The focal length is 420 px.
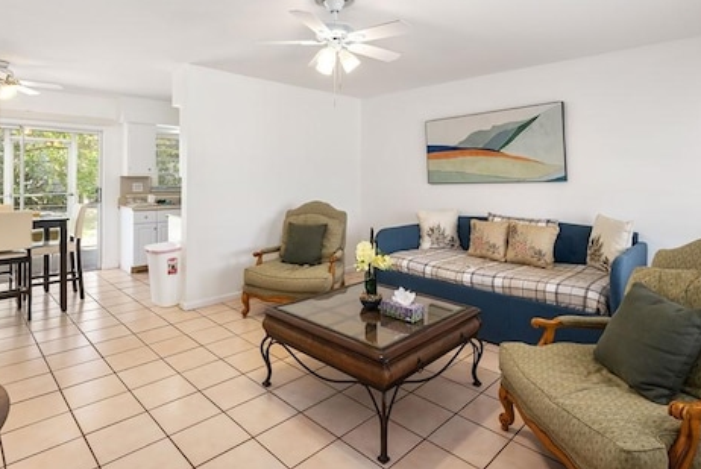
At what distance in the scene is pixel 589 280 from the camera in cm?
315

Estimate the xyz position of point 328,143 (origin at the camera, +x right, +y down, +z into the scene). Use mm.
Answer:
(-286, -1177, 5304)

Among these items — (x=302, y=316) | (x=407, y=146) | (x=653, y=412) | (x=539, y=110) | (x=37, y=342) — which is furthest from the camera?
(x=407, y=146)

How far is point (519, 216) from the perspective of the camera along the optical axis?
14.0ft

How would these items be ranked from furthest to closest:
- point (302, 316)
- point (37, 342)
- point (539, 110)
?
point (539, 110) → point (37, 342) → point (302, 316)

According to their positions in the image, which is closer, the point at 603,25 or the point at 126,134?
the point at 603,25

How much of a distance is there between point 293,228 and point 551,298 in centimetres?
244

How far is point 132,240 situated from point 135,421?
3.75 meters

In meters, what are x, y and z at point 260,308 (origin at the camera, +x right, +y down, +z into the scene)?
(-0.91, 0.74, 4.23)

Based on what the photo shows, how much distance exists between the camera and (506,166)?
4274mm

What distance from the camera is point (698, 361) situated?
1.82 metres

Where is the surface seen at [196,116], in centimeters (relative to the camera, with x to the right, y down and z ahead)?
(-150, -116, 400)

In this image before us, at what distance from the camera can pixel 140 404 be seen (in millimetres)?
2474

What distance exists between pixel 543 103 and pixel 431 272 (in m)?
1.96

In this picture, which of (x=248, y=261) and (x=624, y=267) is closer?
(x=624, y=267)

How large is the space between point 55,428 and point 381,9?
304 centimetres

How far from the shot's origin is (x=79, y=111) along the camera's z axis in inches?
208

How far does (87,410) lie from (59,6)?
8.19 feet

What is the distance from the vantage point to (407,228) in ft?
14.8

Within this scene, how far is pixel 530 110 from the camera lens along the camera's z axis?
13.3 feet

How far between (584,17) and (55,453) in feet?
13.1

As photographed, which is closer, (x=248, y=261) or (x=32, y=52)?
(x=32, y=52)

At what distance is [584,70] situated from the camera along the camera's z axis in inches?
147
